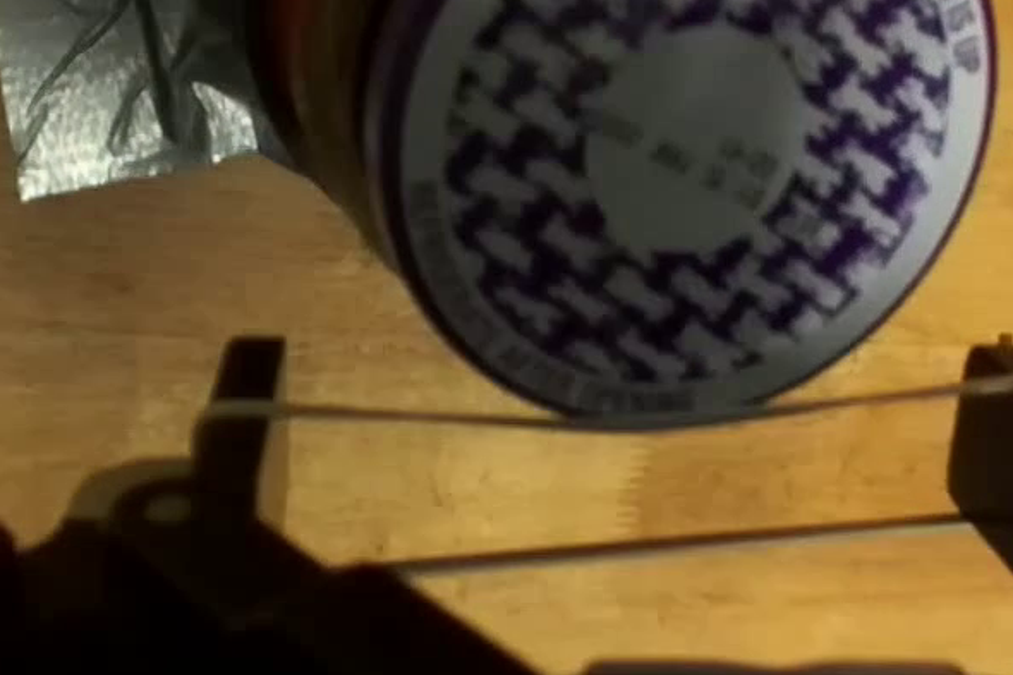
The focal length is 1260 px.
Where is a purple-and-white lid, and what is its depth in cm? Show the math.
Location: (684, 60)
Opposite edges: (366, 103), (991, 103)
Size in the image = 991 - 366 = 625 px
Physical size ~ 6.4 cm
Depth = focal length * physical size / size in the image = 1260 * 6.4 / 625 = 12.9 cm
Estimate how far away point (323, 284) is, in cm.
28.0
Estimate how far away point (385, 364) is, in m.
0.291
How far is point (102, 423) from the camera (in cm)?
28.4
